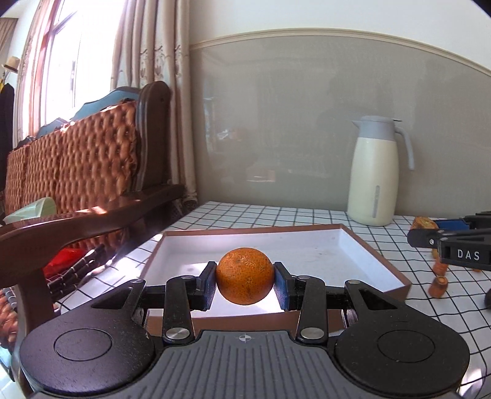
<question>How much distance separates the camera from the orange seen at (244, 270)? Answer in inches. No need to be exact. Tell me briefly.</question>
<answer>5 inches.</answer>
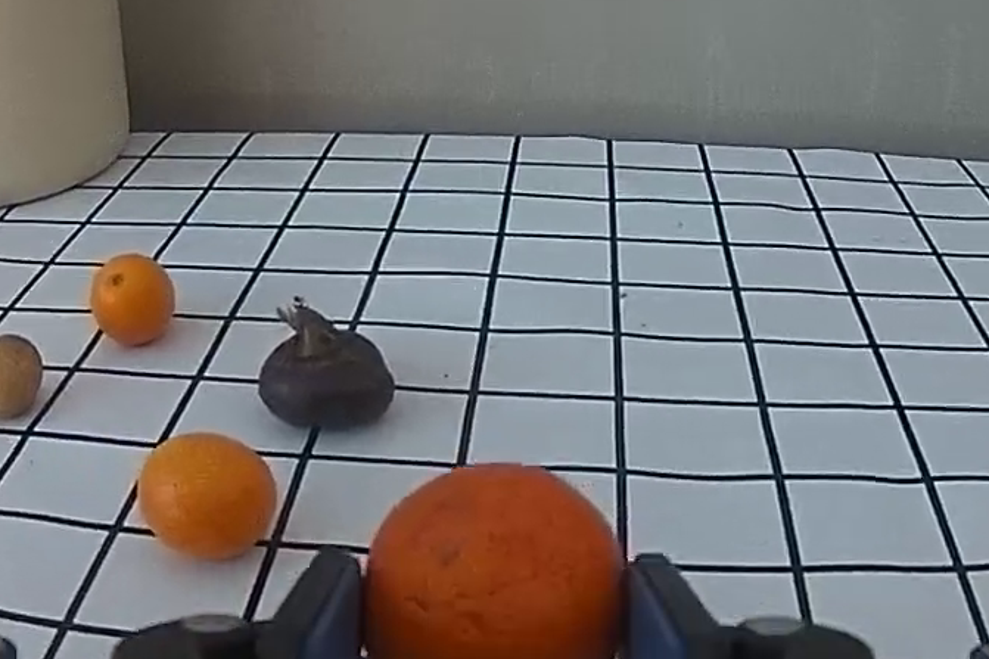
<question>How much distance separates the camera from the round orange fruit seen at (207, 491)? Answer in inches. No need to be exact. Tell me briefly.</question>
<answer>11 inches.</answer>
